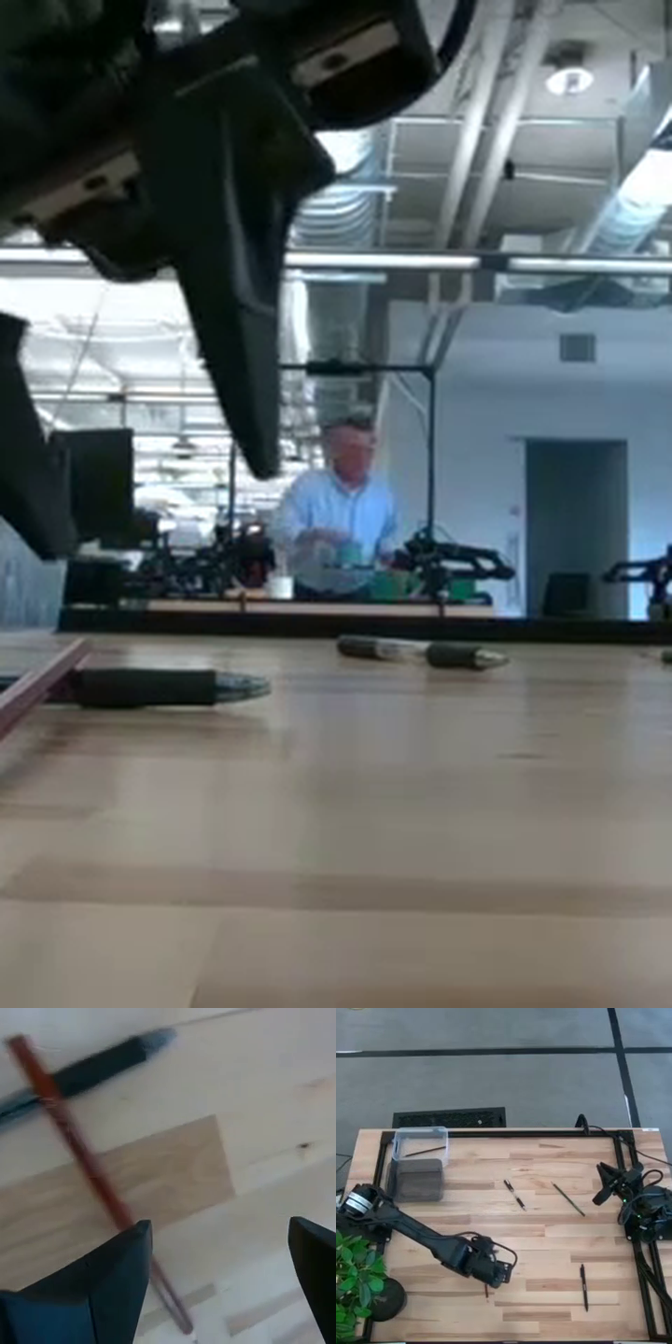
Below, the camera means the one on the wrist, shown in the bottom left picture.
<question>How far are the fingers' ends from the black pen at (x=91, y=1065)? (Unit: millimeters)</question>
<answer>88 mm.</answer>
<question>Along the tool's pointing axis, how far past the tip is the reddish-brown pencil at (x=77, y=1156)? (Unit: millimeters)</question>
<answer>37 mm.</answer>
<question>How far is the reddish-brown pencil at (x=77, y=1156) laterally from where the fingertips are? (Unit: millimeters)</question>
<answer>Left by 63 mm.</answer>
